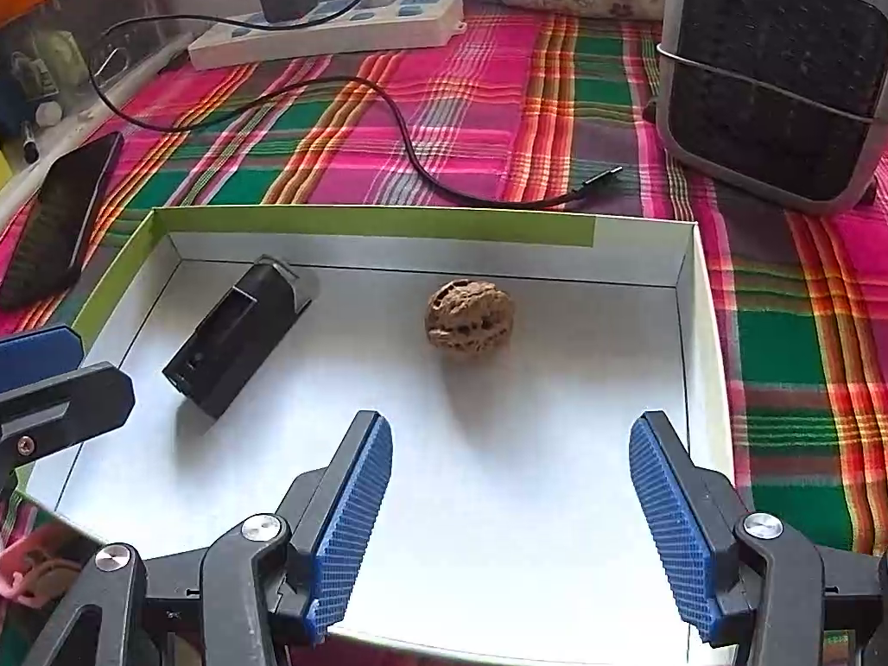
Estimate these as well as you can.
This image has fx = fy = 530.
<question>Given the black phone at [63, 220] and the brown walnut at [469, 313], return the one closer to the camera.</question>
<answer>brown walnut</answer>
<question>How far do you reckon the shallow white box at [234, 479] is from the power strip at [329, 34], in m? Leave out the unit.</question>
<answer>0.351</answer>
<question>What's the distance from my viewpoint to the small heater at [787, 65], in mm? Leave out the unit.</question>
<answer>188</answer>
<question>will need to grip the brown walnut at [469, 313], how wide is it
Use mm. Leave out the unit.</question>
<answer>29</answer>
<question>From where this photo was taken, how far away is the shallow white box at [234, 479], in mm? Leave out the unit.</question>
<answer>159</answer>
